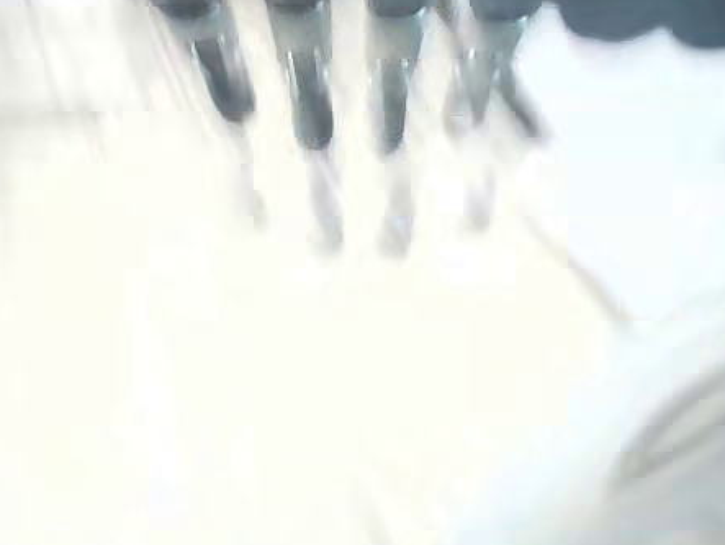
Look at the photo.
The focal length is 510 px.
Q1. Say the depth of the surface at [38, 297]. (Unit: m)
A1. ~0.706 meters

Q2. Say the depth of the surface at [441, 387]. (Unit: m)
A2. ~0.691 meters

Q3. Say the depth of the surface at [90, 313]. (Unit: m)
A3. ~0.701 meters

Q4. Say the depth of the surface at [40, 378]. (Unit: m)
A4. ~0.628 meters

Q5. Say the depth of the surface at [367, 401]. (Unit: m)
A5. ~0.675 meters

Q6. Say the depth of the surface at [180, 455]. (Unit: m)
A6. ~0.591 meters

